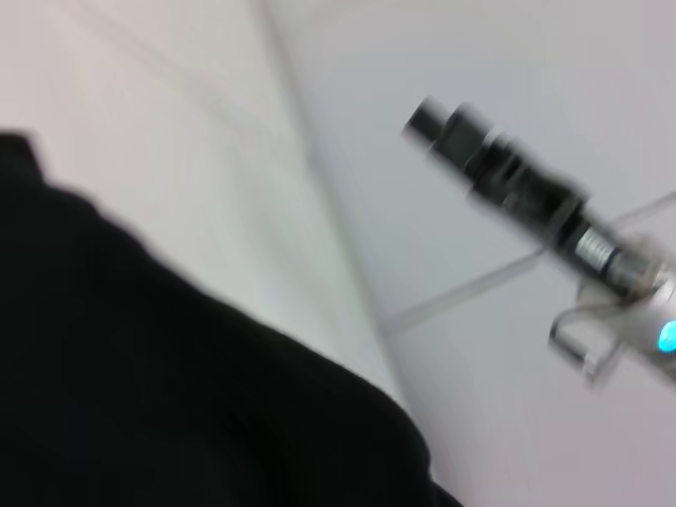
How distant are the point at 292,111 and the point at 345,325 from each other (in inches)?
12.45

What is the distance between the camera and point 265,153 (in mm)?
674

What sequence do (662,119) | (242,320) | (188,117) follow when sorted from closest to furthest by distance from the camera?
(242,320)
(188,117)
(662,119)

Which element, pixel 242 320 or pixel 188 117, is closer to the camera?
pixel 242 320

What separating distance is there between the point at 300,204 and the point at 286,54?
0.237 meters

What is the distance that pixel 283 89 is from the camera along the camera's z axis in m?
0.842

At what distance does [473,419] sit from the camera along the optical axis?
2.416ft

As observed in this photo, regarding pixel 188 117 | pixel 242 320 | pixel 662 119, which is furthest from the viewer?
pixel 662 119

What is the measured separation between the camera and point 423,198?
771mm

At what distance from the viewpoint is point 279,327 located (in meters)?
0.489

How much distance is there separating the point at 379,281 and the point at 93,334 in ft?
1.766

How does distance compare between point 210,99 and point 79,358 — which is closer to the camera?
point 79,358

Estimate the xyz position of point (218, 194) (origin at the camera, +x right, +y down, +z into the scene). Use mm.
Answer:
(-87, -48, 495)

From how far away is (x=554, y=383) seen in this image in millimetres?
710

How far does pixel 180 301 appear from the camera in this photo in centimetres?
34.5

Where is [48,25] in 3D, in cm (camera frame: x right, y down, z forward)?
(-15.9, -13.0, 36.5)

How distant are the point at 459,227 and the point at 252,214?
0.297 metres

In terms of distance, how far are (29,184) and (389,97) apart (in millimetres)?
573

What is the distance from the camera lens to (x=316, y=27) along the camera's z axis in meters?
0.826

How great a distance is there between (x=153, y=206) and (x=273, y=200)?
0.806 ft

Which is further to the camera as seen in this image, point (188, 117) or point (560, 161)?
point (560, 161)

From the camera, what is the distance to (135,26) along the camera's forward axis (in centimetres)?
48.7

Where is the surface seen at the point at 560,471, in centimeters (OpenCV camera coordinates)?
(24.8, 23.2, 70.1)
